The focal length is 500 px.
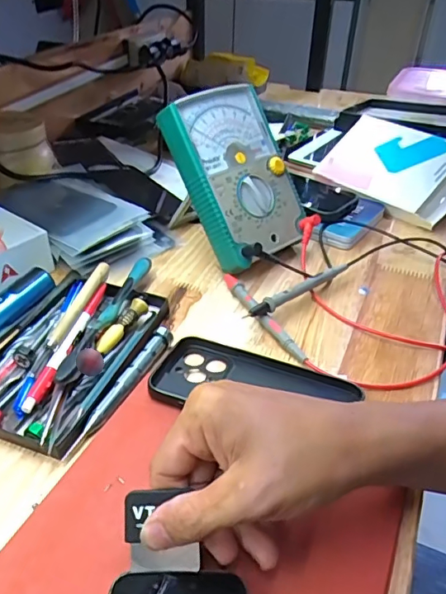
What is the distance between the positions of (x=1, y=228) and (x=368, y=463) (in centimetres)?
40.3

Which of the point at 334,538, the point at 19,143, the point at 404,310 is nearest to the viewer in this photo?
the point at 334,538

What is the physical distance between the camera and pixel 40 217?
50.5 cm

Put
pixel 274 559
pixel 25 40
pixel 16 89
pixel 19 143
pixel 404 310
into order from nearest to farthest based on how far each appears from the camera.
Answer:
pixel 274 559
pixel 404 310
pixel 19 143
pixel 16 89
pixel 25 40

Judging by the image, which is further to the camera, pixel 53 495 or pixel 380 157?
pixel 380 157

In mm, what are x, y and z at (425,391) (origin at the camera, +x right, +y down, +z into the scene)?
(155, 73, 386)

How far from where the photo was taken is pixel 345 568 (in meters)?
0.259

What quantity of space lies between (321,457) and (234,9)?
2039 mm

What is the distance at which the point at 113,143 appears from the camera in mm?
757

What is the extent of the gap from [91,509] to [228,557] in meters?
0.088

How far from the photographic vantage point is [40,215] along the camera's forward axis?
50.9cm

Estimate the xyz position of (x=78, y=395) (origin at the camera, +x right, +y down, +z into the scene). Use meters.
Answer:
(-0.105, 0.072, 0.359)

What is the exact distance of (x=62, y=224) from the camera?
0.493m

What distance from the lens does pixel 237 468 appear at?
0.773 feet

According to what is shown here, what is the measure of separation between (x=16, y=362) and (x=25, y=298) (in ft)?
0.259

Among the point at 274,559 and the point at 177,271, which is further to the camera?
the point at 177,271

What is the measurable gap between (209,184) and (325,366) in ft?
0.642

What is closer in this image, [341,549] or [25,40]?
[341,549]

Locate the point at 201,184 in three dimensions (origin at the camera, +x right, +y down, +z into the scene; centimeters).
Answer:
(-2.0, -10.4, 46.9)

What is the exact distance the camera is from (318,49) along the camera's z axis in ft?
3.776

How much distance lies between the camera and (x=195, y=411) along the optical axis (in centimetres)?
24.8

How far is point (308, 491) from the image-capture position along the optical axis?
0.756 feet

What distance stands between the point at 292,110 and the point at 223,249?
1.631 ft
